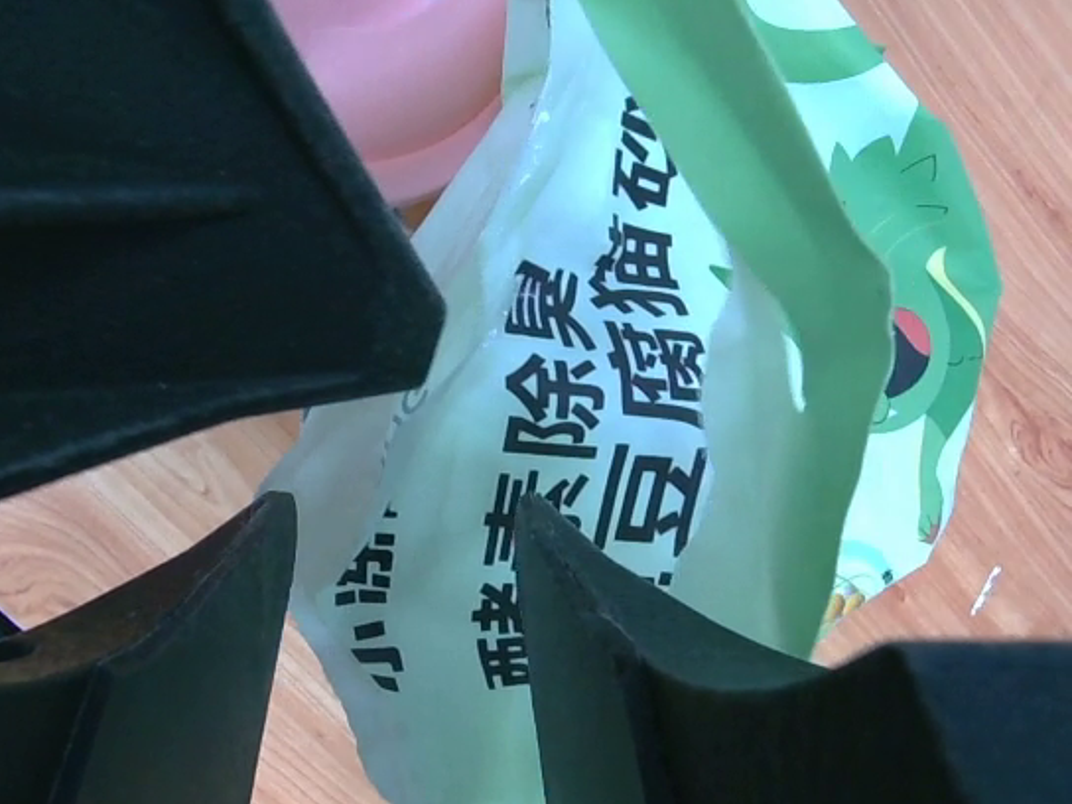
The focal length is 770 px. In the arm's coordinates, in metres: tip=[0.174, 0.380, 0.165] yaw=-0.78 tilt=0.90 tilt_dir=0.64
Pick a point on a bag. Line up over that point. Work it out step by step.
Bag: pixel (596, 288)
Going straight down, the gripper lands at: (402, 517)
Error right in the image ≈ 0.048 m
Error up in the image ≈ 0.051 m
Image right, in the arm's axes = (cos(yaw), sin(yaw)) = (cos(-0.78), sin(-0.78)) = (0.711, -0.703)
Image up, in the arm's axes = (-sin(yaw), cos(yaw)) = (0.703, 0.711)
Move = error right × image right + error up × image up = 0.048 × (0.711, -0.703) + 0.051 × (0.703, 0.711) = (0.070, 0.003) m
Goal = tip + move = (0.174, 0.380) + (0.070, 0.003) = (0.244, 0.383) m
Length of the move = √(0.070² + 0.003²) = 0.070 m
Already lined up (within 0.02 m)? 0.070 ≥ 0.02, so no
